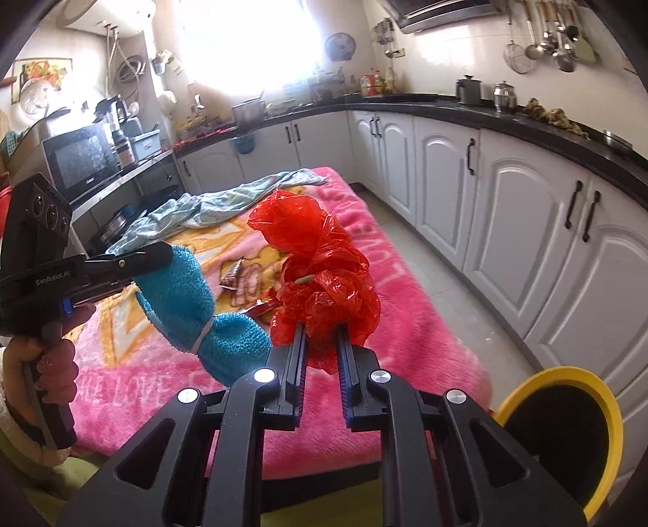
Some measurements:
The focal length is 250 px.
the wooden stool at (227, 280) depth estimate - Not found
